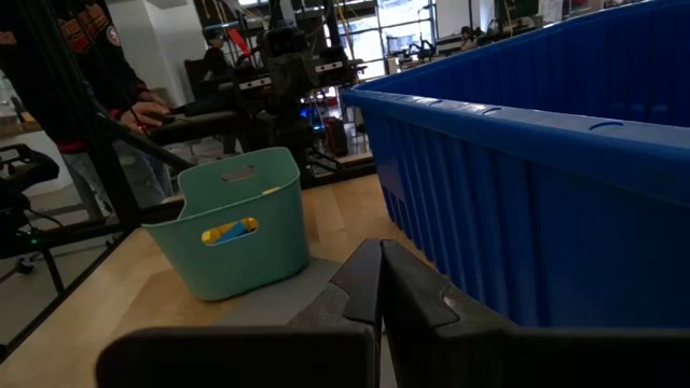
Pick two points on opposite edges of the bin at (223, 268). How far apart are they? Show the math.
True size ~ 16.1 cm
Edges: (160, 248), (301, 204)
Apparent size = sqrt((301 - 160)**2 + (248 - 204)**2) = 148 px
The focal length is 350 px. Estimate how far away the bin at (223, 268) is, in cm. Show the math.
Depth = focal length * true size / apparent size = 350 * 16.1 / 148 = 38.1 cm
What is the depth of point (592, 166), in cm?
12.1
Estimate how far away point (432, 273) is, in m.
0.081
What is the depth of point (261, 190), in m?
0.575
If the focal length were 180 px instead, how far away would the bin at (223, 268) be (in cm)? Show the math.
Depth = focal length * true size / apparent size = 180 * 16.1 / 148 = 19.6 cm
